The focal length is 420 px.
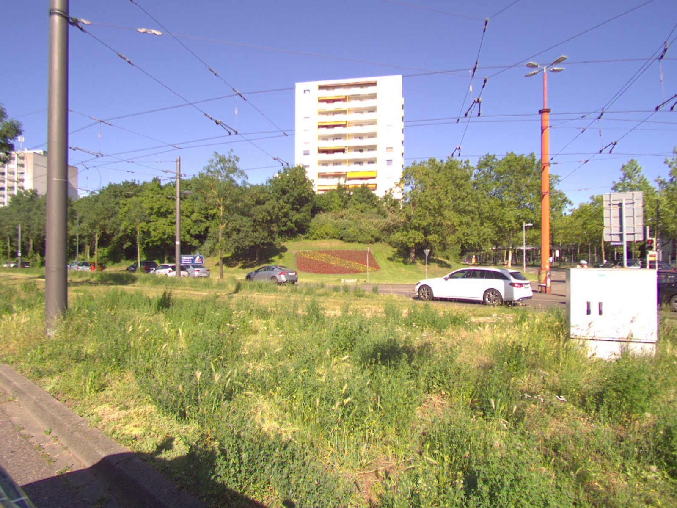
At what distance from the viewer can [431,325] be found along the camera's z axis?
899 centimetres

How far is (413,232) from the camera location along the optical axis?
146 feet

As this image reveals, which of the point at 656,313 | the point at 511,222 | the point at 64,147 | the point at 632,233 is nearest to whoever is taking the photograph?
the point at 656,313

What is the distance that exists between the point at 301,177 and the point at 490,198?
3858cm

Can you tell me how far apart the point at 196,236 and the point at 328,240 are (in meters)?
20.1

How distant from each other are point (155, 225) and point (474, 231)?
4725 centimetres

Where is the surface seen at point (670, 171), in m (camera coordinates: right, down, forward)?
(34.80, -8.38, 45.90)

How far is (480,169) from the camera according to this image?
246ft

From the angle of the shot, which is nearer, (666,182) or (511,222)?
(666,182)

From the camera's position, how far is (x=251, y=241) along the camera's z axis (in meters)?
42.8

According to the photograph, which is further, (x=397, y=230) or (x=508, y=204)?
(x=508, y=204)

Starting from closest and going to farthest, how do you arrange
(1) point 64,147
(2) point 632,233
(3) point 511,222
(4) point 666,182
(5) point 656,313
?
(5) point 656,313 < (1) point 64,147 < (2) point 632,233 < (4) point 666,182 < (3) point 511,222

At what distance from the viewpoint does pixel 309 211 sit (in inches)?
2272

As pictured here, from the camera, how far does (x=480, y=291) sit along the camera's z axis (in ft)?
54.5

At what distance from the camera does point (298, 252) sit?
167ft

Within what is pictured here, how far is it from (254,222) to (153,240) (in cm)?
1435

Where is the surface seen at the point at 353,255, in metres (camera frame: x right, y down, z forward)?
(1.68, 0.22, 49.17)

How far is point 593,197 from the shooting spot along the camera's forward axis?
6935 cm

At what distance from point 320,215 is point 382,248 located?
34.2 feet

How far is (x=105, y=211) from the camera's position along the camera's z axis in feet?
123

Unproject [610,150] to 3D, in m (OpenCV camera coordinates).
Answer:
(9.44, -3.51, 15.13)

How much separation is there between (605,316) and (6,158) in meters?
19.3

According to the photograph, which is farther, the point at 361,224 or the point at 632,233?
the point at 361,224
